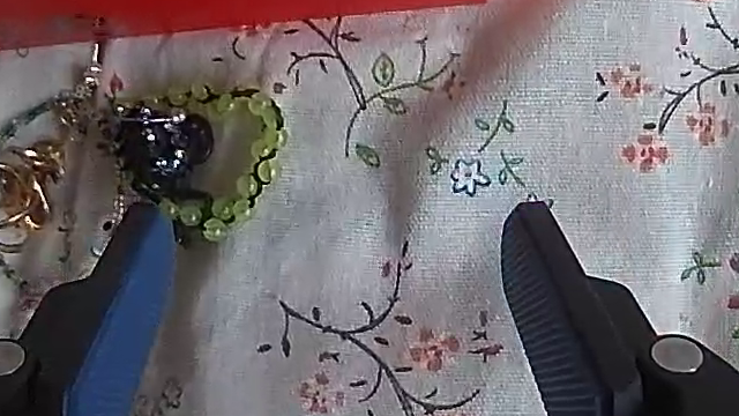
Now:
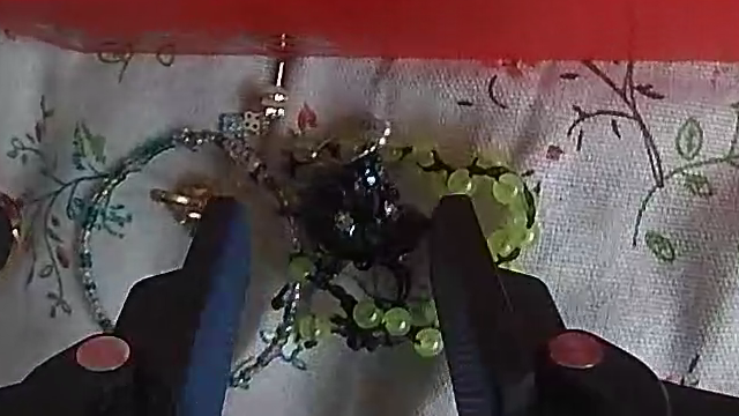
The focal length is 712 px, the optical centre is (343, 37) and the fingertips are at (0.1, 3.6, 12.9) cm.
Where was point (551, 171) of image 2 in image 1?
[278, 102]
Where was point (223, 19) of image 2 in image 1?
[34, 5]
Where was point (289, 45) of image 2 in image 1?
[102, 32]
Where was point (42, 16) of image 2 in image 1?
out of view
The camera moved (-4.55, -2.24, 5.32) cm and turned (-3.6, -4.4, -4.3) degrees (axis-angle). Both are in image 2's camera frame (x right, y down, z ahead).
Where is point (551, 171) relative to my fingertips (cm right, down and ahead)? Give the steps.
Match in image 1: (278, 102)
Lens distortion: small
Corrected for the turn = (278, 102) rotated by (3.6, 4.4, 4.3) degrees = (330, 54)
Shift in x = 330 - 551 = -221 px
Pixels from centre = 330 - 343 = -13 px
Depth = (focal length * move right - pixels from centre * move ahead) / shift = (712 * (-4.55) - (-13) * 5.32) / (-221) = (-3239.6 - (-69.16)) / (-221) = -3170.44 / (-221) = 14.3 cm
Right of the camera ~ 4.4 cm
Down from the camera ~ 2.8 cm
From the fingertips = (right, down, depth) - fingertips = (4.4, 2.8, 14.3) - (0.1, 3.6, 12.9) = (4.3, -0.8, 1.4) cm
Between the fingers? no
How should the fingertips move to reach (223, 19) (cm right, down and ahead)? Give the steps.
Match in image 1: (34, 5)
Lens distortion: too large to triangulate
Depth ~ 12.9 cm
Right of the camera = (x - centre x) * depth / focal length = (223 - 343) * 12.9 / 712 = -2.2 cm
Down from the camera = (y - centre y) * depth / focal length = (19 - 37) * 12.9 / 712 = -0.3 cm
From the fingertips = (right, down, depth) - fingertips = (-2.2, -0.3, 12.9) - (0.1, 3.6, 12.9) = (-2.3, -3.9, 0.0) cm
Between the fingers? no
